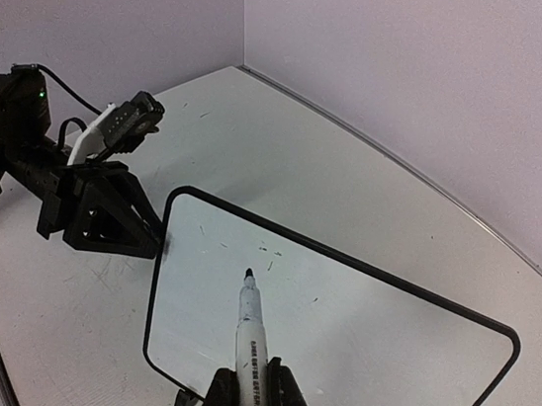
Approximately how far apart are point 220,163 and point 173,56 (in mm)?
351

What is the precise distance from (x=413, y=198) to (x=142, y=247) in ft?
1.48

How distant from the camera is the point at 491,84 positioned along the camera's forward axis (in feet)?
1.42

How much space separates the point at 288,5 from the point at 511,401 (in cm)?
82.4

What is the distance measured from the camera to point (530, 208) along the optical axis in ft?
1.51

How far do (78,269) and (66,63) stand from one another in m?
0.42

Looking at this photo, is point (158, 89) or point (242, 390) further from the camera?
point (158, 89)

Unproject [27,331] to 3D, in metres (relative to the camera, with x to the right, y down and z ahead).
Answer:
(-0.323, 0.171, 0.350)

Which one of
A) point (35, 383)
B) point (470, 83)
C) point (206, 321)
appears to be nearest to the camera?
point (206, 321)

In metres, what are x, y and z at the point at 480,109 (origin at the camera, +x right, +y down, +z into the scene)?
(0.338, -0.152, 0.467)

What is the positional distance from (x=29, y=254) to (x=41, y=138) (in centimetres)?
26.5

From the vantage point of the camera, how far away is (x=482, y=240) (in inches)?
19.41

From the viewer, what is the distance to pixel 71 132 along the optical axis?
0.64 m

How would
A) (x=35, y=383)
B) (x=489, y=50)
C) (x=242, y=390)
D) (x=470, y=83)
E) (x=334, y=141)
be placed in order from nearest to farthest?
(x=242, y=390), (x=35, y=383), (x=489, y=50), (x=470, y=83), (x=334, y=141)

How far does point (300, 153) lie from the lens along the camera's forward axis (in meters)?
0.61

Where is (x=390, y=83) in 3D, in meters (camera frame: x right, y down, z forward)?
(0.223, -0.222, 0.584)

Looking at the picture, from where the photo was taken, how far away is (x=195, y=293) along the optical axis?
281 millimetres

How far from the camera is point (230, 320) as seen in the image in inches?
10.56

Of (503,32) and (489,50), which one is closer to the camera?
(503,32)

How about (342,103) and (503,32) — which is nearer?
(503,32)

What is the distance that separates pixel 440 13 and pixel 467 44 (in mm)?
65

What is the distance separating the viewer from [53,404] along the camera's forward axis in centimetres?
29.4

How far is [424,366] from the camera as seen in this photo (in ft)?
0.70
